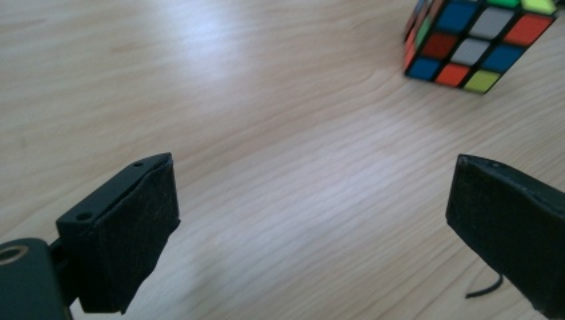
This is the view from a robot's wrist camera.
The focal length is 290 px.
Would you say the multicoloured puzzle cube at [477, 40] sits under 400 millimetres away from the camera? Yes.
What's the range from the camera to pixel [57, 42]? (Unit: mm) 194 millimetres.
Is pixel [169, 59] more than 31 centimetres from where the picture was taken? No.
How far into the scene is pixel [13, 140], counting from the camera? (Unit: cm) 15.0 centimetres.
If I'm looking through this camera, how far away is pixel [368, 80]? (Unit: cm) 19.3 centimetres.
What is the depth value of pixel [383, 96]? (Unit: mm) 186 millimetres.
